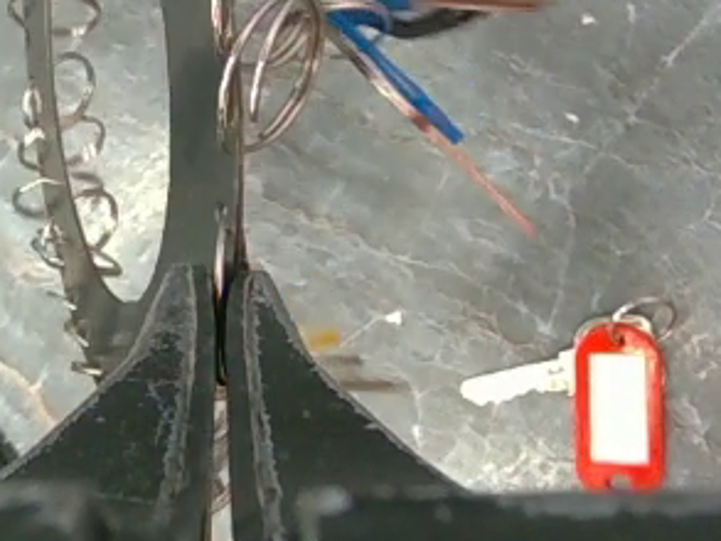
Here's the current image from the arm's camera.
Is pixel [449, 367] less than 10 cm away from where the picture was taken?
A. Yes
B. No
B.
how far past pixel [210, 244] is pixel [431, 50], depth-wise
A. 15 cm
B. 24 cm
A.
Distance, pixel [449, 367] to pixel [210, 244]?
A. 9 cm
B. 4 cm
C. 17 cm
C.
Length of the straight line joining pixel [431, 50] and pixel [25, 355]?
A. 16 cm
B. 26 cm
A.
I'd like the distance from the camera to pixel [581, 256].
A. 64 cm
B. 13 cm
C. 6 cm
D. 29 cm
D.
